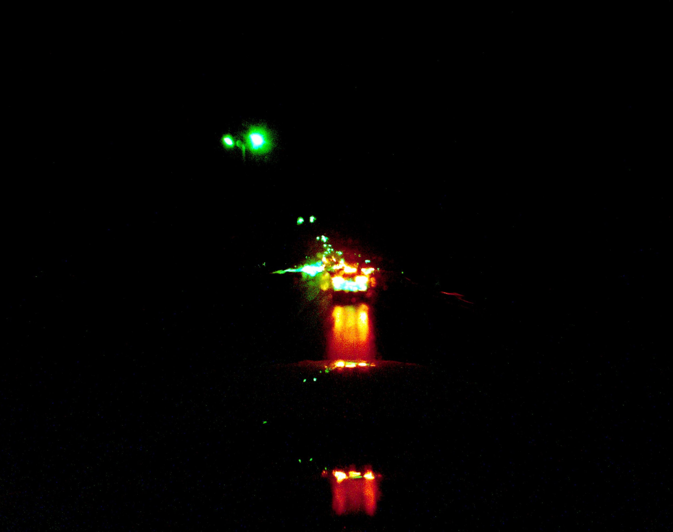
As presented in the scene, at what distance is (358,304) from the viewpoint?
1148 cm

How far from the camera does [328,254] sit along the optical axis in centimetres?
7738

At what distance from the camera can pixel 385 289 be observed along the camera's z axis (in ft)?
53.2

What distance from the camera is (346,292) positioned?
1158 cm

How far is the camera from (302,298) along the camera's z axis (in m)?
12.4

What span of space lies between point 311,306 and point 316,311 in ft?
4.12

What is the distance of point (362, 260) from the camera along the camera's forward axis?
7408 cm

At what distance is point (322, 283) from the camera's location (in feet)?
253

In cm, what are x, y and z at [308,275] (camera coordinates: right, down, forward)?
(-534, 170, 4062)

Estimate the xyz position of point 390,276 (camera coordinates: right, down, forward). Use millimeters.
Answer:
(6000, 1445, 30946)

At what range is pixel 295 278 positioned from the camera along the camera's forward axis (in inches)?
1206

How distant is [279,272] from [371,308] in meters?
18.7

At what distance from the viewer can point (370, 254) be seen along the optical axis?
73.9 meters

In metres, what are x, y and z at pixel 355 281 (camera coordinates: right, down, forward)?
(0.63, 0.79, 11.59)
